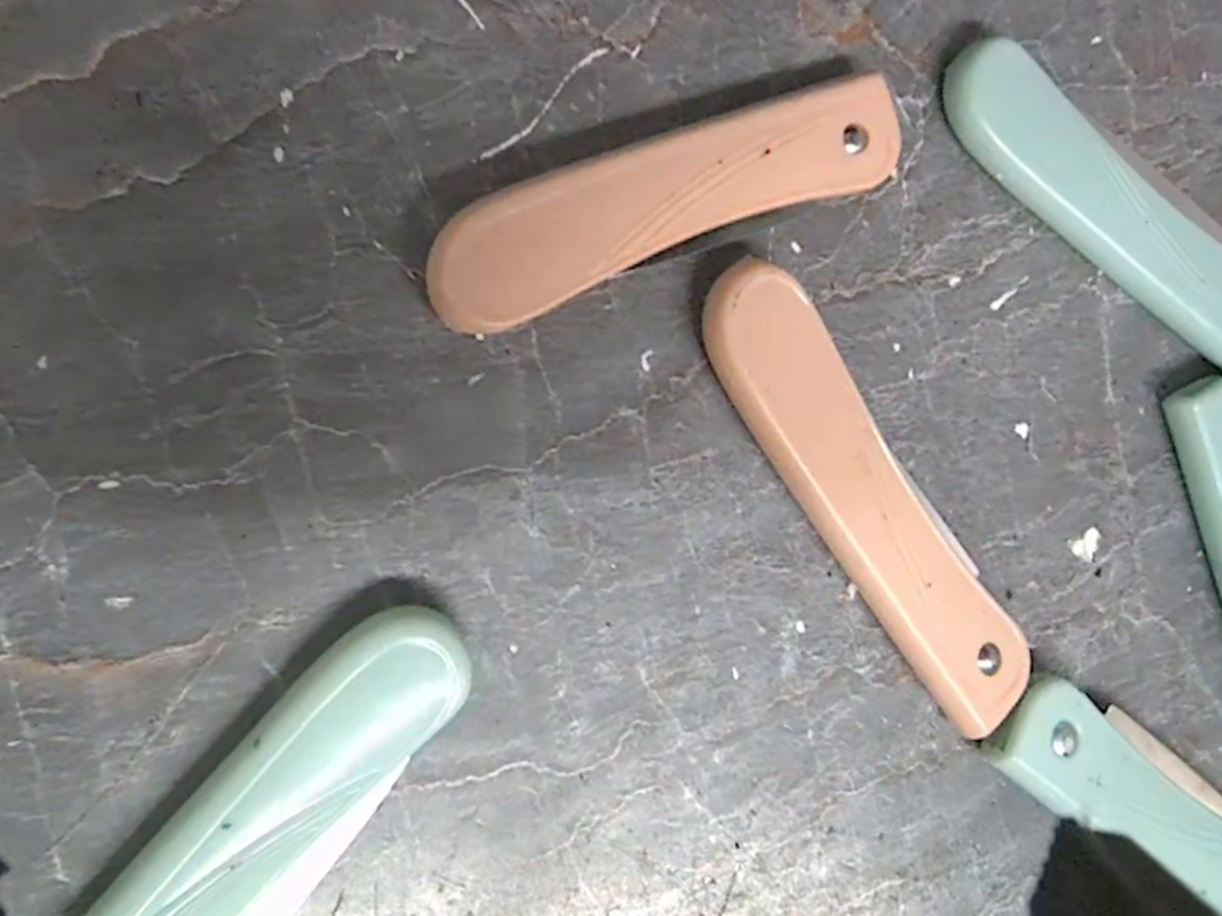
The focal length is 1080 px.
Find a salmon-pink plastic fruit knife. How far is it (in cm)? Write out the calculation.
Pixel: (604, 213)
Edge pixels: (427, 290), (894, 107)
Size in pixels = sqrt((894 - 427)^2 + (290 - 107)^2) = 502 px
Real size: about 9.9 cm
Distance from the camera = focal length * real size / size in pixels = 1080 * 9.9 / 502 = 21.3 cm
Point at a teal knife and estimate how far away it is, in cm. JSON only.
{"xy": [199, 907], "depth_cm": 17.5}
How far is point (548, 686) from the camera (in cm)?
20.0
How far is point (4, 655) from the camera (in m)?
0.178
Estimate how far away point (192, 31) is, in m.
0.191
